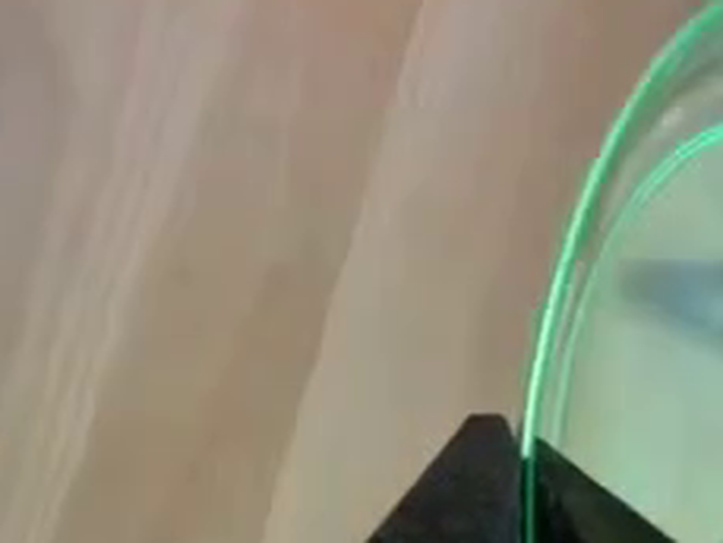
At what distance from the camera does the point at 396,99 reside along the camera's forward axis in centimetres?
25.9

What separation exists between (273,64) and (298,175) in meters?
0.026

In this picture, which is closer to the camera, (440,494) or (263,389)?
(440,494)

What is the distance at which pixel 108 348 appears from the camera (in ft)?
0.692

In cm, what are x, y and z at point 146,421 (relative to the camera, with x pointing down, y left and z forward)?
(3.1, 4.4, 21.4)

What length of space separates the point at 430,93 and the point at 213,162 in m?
0.067

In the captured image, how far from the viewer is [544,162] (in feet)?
0.947

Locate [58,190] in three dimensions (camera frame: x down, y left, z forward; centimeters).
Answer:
(-1.6, 6.0, 20.7)

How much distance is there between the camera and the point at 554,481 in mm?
88

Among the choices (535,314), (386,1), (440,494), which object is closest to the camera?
(440,494)

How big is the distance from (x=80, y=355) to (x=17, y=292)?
0.70 inches

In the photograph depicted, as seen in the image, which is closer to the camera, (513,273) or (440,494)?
(440,494)

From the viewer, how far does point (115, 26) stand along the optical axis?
216 millimetres

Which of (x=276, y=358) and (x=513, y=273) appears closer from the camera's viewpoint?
(x=276, y=358)

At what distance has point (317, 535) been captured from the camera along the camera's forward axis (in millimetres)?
237

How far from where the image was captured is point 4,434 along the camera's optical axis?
0.198 metres

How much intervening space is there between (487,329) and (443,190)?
3.9 cm

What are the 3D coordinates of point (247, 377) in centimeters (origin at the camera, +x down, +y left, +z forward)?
(2.4, 2.5, 22.9)

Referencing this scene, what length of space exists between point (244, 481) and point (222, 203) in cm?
6.2

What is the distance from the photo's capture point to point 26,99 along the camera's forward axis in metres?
0.205

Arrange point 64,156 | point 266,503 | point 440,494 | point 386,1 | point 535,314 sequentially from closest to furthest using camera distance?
point 440,494 → point 64,156 → point 266,503 → point 386,1 → point 535,314

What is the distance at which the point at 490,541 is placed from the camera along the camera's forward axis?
0.246 feet

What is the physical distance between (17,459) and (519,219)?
146 millimetres
